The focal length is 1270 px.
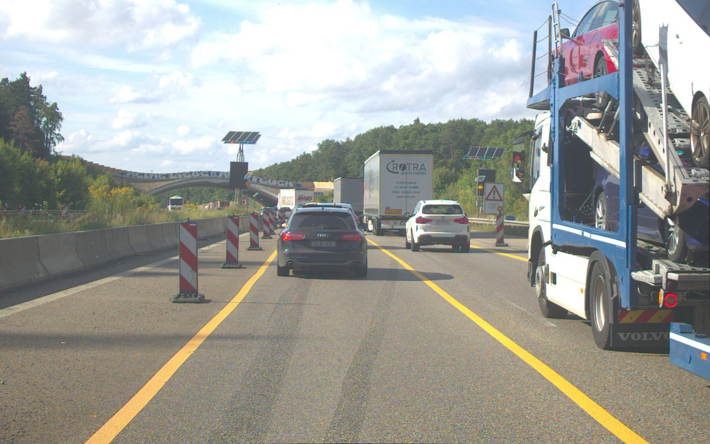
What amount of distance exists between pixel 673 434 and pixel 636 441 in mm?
452

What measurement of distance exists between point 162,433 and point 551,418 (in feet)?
9.21

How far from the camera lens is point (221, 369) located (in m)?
11.4

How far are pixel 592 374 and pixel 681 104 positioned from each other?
2.61 meters

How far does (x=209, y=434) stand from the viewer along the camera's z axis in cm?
818

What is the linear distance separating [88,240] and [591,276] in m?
16.1

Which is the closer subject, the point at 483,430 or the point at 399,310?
the point at 483,430

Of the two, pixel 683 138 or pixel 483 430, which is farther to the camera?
pixel 683 138

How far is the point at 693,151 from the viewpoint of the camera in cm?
1101

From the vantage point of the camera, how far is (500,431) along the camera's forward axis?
8450mm

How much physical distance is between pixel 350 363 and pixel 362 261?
42.6 feet

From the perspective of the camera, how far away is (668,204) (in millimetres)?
11379

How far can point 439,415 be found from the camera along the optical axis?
912 cm

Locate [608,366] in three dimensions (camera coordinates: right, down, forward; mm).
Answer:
(2452, 1417, 12155)

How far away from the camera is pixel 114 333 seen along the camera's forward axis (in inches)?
560

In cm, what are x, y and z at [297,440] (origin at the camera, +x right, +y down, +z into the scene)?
(-35, 141, 807)

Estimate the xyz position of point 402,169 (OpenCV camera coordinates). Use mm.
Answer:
(2299, -2230, 59053)

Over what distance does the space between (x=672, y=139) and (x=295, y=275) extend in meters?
14.8

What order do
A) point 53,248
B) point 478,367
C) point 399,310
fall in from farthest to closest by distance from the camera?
point 53,248
point 399,310
point 478,367

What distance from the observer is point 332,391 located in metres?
10.1

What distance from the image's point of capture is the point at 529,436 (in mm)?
8469

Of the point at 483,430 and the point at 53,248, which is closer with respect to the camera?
the point at 483,430

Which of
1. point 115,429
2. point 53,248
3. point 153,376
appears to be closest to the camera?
point 115,429
